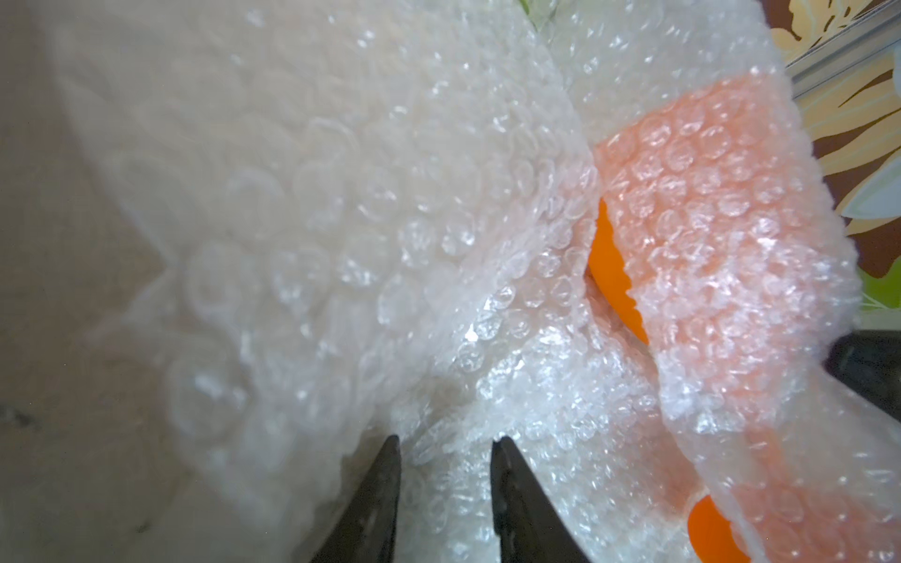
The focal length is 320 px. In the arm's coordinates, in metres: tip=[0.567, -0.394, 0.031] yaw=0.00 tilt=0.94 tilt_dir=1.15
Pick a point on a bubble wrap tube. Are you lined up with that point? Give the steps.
Bubble wrap tube: at (739, 256)
Where the gripper would land if it went straight down: (433, 452)
Offset right in the image ≈ 0.086 m
Offset up in the image ≈ 0.059 m
Image right, in the arm's axes = (cos(yaw), sin(yaw)) = (cos(0.00), sin(0.00)) = (1.000, 0.000)
Image up, in the arm's axes = (-sin(yaw), cos(yaw)) = (0.000, 1.000)
Move = offset right × image right + offset up × image up = 0.086 × (1.000, 0.000) + 0.059 × (0.000, 1.000) = (0.086, 0.059) m
New position = tip + move = (0.567, -0.394) + (0.086, 0.059) = (0.653, -0.335) m
Length of the move = √(0.086² + 0.059²) = 0.104 m
Lined up (within 0.02 m)? 0.104 ≥ 0.02, so no
